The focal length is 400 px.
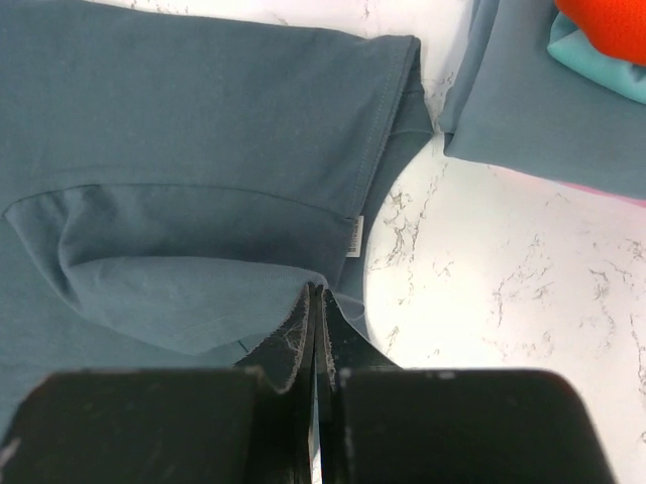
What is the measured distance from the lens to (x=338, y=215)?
246 millimetres

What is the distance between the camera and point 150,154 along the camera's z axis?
0.787ft

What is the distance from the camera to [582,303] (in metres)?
0.256

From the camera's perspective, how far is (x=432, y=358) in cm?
25.7

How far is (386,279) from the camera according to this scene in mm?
251

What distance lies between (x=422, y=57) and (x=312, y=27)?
69 millimetres

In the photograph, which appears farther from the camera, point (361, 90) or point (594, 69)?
point (361, 90)

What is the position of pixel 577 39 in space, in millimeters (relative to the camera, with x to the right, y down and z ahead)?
(110, -87, 167)

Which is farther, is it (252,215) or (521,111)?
(252,215)

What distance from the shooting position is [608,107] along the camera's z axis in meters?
0.181

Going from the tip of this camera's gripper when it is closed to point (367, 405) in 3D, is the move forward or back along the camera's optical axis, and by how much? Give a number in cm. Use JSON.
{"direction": "back", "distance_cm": 11.7}

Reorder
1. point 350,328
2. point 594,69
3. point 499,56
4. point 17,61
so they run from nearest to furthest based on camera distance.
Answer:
point 350,328, point 594,69, point 499,56, point 17,61

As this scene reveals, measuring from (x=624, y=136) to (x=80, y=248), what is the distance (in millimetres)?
299

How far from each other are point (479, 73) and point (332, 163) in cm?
9.4

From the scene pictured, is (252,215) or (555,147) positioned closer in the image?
(555,147)

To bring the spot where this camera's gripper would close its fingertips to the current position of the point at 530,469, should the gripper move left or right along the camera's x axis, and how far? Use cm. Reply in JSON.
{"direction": "right", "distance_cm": 1.8}

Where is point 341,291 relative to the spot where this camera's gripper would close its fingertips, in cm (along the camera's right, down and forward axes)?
(1.5, 1.0, 10.2)

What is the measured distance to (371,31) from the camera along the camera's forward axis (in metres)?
0.236

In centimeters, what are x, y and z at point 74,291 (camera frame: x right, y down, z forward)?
(-15.0, 3.0, 23.8)

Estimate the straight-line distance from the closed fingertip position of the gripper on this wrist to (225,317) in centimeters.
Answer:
9.8

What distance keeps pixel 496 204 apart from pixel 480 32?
0.100 m

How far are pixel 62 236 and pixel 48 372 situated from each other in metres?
0.091

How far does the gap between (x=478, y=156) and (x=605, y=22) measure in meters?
0.077

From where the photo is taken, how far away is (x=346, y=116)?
0.240 m

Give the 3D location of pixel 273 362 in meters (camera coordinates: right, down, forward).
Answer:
(-0.010, 0.024, 0.081)

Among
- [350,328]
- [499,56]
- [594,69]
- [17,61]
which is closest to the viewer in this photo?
[350,328]

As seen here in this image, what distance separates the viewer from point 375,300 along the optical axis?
253 mm
